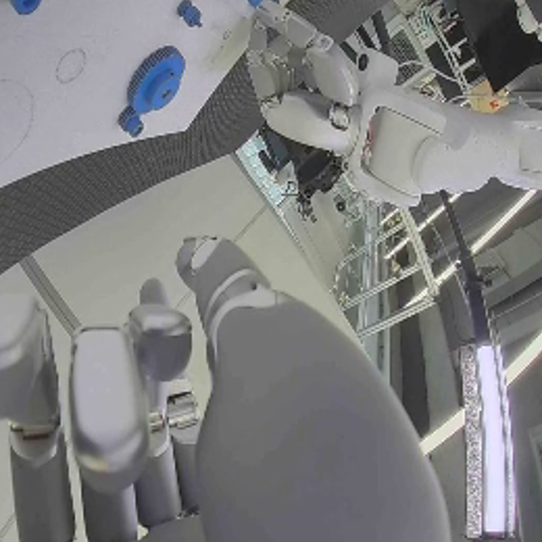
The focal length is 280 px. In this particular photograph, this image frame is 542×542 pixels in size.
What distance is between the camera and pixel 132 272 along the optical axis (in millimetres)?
1020

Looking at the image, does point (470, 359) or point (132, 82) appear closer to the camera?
point (132, 82)

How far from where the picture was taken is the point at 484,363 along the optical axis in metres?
0.59

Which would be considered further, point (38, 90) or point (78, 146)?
point (78, 146)

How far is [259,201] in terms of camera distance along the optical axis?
1639mm

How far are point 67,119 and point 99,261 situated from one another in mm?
876

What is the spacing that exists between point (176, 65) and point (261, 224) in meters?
1.35

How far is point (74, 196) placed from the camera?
310mm

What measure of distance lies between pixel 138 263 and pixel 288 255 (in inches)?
33.86

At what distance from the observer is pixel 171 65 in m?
0.24

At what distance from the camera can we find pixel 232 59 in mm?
355

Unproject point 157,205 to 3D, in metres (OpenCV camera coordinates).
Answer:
(-0.498, -0.250, 1.197)

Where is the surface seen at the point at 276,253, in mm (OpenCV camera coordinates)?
(30, -79, 1592)

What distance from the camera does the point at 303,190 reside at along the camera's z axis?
2117 mm

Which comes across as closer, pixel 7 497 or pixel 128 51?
pixel 128 51

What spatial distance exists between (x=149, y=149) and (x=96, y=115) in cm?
17.2

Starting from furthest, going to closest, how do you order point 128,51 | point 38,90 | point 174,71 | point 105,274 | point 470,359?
1. point 105,274
2. point 470,359
3. point 174,71
4. point 128,51
5. point 38,90

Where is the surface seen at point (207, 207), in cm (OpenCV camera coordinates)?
(-31.1, -26.1, 138.9)

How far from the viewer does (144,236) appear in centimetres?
110.8

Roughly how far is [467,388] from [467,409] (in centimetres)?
4.7

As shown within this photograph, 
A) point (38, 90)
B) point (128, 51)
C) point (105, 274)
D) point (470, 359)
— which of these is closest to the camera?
point (38, 90)

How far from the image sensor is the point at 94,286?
889 millimetres

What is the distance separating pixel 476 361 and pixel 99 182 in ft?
2.80
